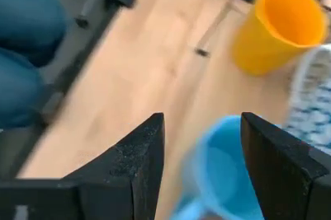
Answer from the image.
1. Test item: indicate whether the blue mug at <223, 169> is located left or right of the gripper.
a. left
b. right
b
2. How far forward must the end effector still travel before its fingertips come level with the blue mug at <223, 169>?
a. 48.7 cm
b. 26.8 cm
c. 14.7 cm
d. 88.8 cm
c
